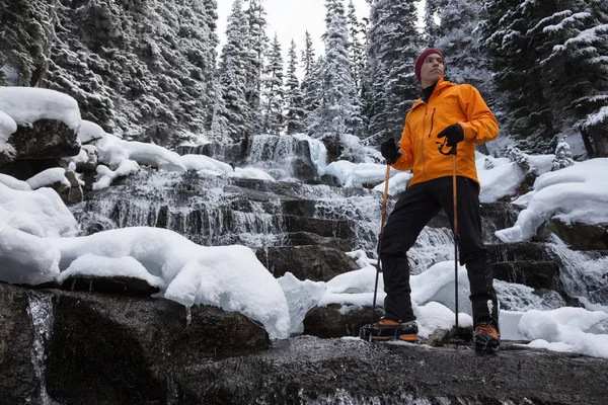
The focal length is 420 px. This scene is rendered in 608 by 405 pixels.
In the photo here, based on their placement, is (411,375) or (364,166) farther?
(364,166)

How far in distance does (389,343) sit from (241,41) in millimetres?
41414

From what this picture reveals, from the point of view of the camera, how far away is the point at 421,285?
539 cm

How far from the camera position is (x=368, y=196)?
13211 millimetres

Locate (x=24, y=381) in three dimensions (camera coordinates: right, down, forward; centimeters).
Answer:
(-175, 112, 261)

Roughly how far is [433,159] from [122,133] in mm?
19534

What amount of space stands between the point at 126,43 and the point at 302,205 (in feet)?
52.4

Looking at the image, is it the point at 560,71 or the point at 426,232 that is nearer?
the point at 426,232

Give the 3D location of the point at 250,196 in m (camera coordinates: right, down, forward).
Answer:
(-1.49, -0.16, 11.70)

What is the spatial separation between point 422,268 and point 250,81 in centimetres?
3688

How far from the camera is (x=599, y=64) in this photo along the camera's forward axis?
13.2 m

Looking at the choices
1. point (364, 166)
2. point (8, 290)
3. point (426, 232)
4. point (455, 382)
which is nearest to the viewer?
point (455, 382)

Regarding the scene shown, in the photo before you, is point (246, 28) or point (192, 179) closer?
point (192, 179)

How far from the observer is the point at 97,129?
12.7 metres

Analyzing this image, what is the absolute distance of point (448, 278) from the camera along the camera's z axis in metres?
5.12

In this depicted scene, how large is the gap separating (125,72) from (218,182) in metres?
12.7

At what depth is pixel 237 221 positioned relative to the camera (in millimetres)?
9477

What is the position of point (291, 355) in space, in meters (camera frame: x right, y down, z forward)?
(-0.09, 1.04, 2.82)

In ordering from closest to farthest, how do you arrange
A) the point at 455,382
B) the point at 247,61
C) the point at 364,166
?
the point at 455,382 → the point at 364,166 → the point at 247,61

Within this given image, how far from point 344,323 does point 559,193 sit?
834 centimetres

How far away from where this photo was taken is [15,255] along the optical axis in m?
2.84

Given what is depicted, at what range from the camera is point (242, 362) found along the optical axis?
2.69 metres

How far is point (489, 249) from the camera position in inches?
346
